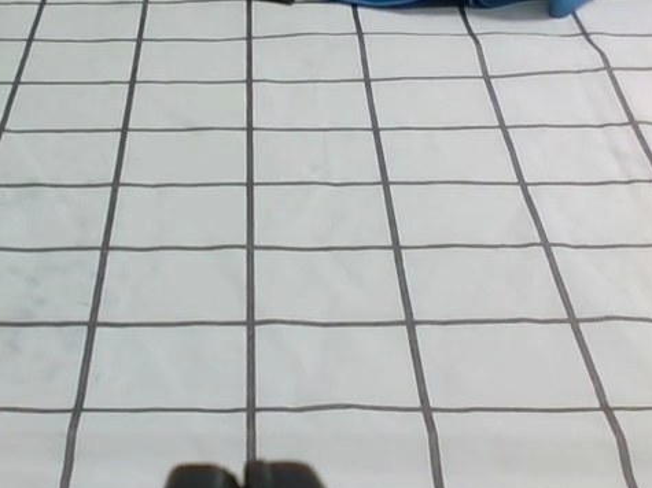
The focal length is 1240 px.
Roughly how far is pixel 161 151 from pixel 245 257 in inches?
2.91

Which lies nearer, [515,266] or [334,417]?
[334,417]

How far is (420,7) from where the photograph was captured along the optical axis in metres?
0.569

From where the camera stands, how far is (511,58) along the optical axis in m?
0.530

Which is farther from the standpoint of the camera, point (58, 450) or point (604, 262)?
point (604, 262)

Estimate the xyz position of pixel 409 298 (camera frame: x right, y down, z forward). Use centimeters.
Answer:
(2.6, 1.7, 39.1)

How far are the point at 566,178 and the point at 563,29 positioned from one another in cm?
12.5

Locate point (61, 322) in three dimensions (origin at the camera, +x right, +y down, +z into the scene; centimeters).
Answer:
(-8.0, 2.4, 37.1)

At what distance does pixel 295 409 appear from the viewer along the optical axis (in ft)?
1.135

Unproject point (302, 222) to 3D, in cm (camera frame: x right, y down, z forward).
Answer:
(-0.8, -0.7, 42.1)

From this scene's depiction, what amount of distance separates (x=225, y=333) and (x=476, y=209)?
0.110m

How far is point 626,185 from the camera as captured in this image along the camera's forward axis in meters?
0.452

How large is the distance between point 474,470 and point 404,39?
25.7 cm

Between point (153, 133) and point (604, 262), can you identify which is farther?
point (153, 133)

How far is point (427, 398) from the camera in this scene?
0.352 metres

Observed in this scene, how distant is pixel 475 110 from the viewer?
1.615 ft

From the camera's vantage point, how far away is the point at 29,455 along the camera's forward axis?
0.325m

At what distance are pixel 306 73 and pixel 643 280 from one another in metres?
0.173

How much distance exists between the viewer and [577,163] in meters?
0.462

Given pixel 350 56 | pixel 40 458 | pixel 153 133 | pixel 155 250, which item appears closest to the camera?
pixel 40 458

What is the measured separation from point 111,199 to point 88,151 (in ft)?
0.114

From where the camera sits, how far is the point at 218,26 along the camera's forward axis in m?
0.546

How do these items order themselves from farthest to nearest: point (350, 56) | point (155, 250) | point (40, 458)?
1. point (350, 56)
2. point (155, 250)
3. point (40, 458)
